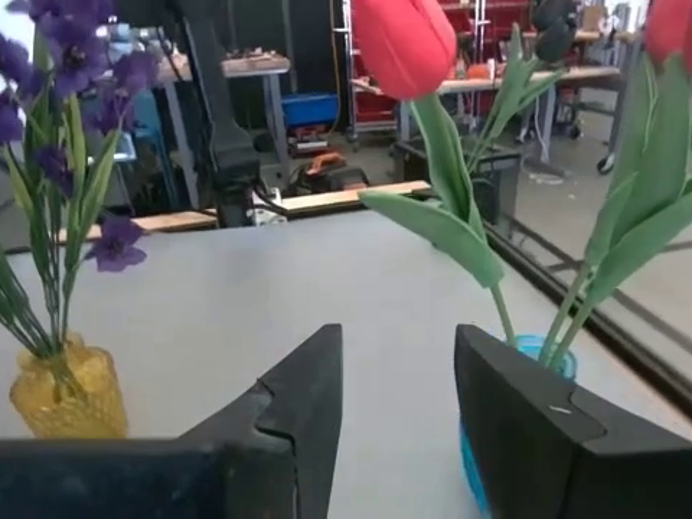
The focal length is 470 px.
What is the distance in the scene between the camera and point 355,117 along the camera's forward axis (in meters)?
4.282

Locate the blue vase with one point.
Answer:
(568,368)

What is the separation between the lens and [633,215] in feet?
0.585

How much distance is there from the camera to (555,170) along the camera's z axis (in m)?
3.680

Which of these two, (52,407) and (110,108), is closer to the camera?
(110,108)

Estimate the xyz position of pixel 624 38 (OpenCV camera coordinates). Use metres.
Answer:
(1.939, -1.537, 3.160)

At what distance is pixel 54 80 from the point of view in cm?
22.9

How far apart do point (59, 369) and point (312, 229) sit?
45.4 cm

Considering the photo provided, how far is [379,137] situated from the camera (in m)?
4.392

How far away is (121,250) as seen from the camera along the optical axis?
0.265 m

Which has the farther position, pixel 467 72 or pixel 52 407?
pixel 467 72

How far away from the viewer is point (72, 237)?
296mm

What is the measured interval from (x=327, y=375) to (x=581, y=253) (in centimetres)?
265.3

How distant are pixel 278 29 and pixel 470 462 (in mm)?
4185

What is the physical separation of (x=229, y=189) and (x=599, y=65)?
361.2 cm

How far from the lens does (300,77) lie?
4268mm

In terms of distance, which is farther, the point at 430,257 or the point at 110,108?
the point at 430,257

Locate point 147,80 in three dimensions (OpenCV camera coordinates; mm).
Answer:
(-107, -97, 254)
